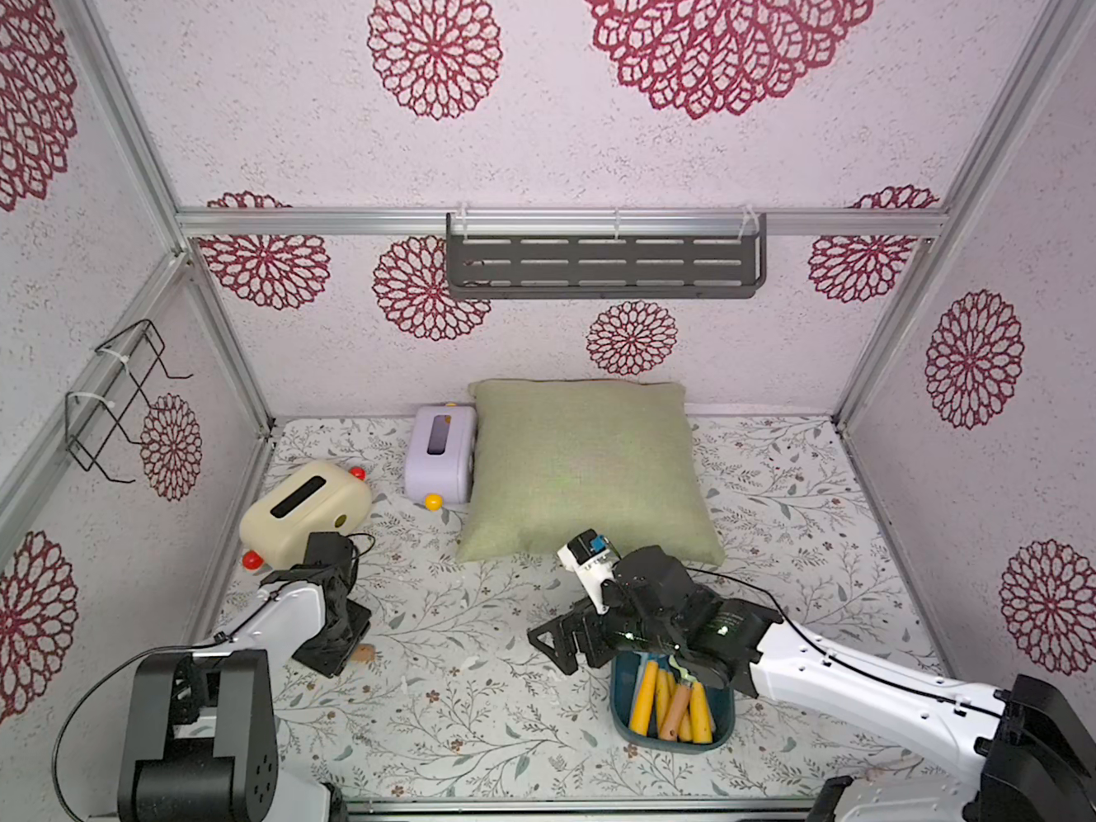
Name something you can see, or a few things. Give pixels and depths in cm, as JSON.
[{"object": "purple toy toaster box", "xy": [443, 444], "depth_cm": 106.7}]
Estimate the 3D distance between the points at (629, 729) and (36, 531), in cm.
75.7
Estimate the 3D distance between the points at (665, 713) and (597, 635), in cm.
21.9
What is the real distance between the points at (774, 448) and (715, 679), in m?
0.74
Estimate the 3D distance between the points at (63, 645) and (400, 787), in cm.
45.2
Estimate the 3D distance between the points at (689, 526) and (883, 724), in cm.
48.2
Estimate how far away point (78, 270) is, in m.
0.77
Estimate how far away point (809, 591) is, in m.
0.99
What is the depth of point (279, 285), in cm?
105.4
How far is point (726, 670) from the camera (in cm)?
57.5
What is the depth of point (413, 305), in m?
1.09
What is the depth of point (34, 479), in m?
0.66
